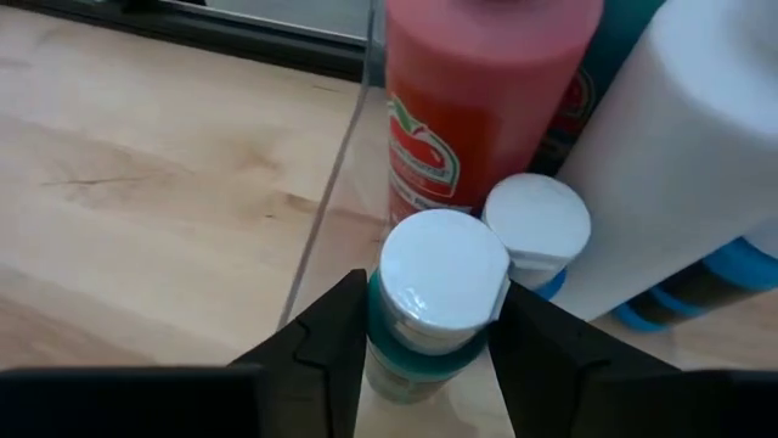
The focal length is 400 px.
**Please tell me the depth of the white cap at (444, 256) as seen from the camera. A rough figure will do. Spell it out.**
Eighty-six millimetres.

**Using depth, how far is the white cap at (444, 256) from the pink-red bottle at (484, 55)? A rough figure will do. Spell it out.**
Forty-three millimetres.

**How far off is the pink-red bottle at (484, 55) from whoever took this picture? A rough figure will do. Spell it out.**
Eighty-one millimetres.

**Width of the white cap at (444, 256) please. A rough figure will do. Spell it out.**
Twenty-seven millimetres.

